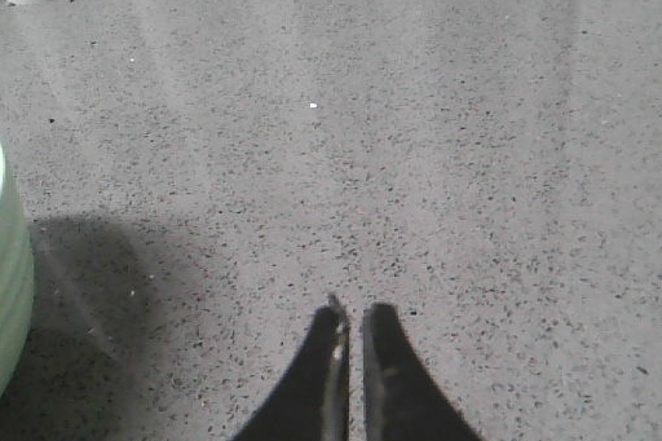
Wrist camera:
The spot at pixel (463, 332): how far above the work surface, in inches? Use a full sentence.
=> Relative to the work surface, the height of the spot at pixel (463, 332) is 0.0 inches.
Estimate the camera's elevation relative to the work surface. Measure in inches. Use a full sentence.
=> The camera is 8.5 inches above the work surface.
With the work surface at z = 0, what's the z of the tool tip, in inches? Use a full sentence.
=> To bring its tips level with the work surface, the hand must descend 4.7 inches.
